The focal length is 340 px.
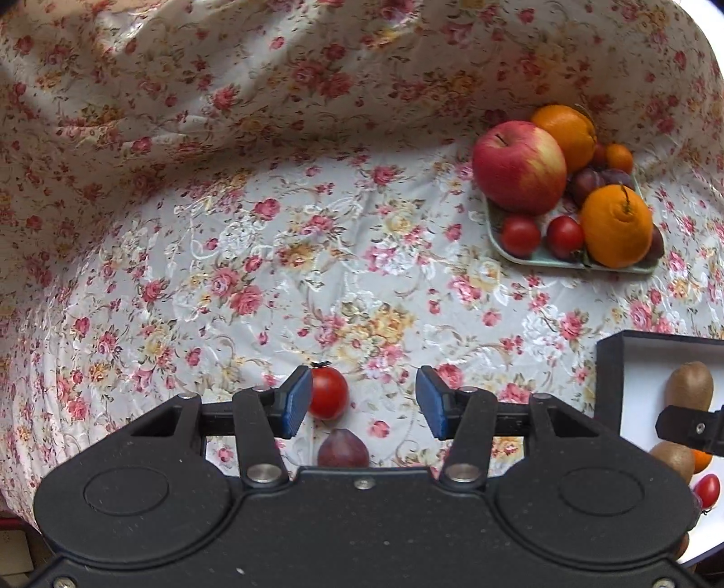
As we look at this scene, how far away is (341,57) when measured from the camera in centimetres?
23.2

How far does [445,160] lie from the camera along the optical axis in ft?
0.94

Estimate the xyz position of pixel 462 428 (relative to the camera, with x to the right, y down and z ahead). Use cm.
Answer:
(2.5, 3.4, 7.9)

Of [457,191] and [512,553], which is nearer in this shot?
[512,553]

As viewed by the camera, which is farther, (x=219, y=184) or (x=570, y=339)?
(x=219, y=184)

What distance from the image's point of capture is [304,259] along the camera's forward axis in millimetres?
270

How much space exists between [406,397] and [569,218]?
19.1 cm

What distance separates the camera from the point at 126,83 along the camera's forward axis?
0.714 ft

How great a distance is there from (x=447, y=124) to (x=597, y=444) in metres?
0.31

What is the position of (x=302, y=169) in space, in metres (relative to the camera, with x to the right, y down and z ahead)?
(-0.060, -0.119, 0.304)

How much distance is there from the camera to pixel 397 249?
0.27m

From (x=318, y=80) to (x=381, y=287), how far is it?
18.8 cm

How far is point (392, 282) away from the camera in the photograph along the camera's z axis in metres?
0.26

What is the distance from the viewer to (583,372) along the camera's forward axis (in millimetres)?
218

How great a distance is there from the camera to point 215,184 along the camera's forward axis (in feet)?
1.02

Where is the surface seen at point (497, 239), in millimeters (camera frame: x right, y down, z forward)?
(105, -44, 252)

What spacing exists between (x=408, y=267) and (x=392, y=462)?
14.5cm

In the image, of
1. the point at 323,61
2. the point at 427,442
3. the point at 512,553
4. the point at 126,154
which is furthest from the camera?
the point at 126,154

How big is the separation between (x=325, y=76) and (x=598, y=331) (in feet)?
1.02

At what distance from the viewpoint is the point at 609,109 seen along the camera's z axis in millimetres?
236

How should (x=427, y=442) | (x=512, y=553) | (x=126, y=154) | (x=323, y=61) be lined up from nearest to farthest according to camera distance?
1. (x=512, y=553)
2. (x=427, y=442)
3. (x=323, y=61)
4. (x=126, y=154)

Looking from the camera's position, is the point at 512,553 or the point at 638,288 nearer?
the point at 512,553

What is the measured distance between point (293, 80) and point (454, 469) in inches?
11.83
